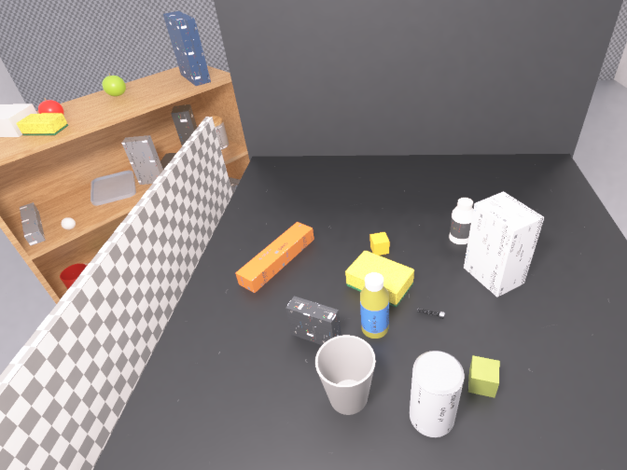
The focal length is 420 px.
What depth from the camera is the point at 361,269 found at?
81.8cm

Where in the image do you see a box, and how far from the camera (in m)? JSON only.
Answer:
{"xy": [274, 256], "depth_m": 0.884}

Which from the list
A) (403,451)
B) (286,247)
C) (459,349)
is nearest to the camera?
(403,451)

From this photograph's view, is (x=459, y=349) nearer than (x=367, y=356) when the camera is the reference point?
No

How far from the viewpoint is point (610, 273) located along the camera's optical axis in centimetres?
79.2

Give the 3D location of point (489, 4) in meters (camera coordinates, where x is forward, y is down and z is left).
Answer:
(0.950, -0.533, -0.406)

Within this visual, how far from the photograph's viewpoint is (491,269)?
30.20 inches

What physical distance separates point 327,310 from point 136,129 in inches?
53.40

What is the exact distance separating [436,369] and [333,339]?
15.7 centimetres

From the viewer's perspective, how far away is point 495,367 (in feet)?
2.049

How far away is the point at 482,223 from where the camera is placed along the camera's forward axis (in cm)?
74.4

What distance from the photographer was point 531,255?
2.453 feet

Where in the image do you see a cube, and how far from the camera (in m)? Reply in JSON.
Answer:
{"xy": [483, 376], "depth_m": 0.616}

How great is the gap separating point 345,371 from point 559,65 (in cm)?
91.2

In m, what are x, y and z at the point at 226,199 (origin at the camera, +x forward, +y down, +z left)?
(1.377, -0.115, 0.278)

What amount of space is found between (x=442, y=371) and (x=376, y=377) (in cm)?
16.4

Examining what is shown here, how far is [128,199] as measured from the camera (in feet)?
5.128

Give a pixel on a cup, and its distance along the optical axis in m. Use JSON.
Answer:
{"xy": [346, 369], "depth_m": 0.667}

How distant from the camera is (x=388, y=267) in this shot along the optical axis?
0.816m

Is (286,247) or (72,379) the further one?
(286,247)
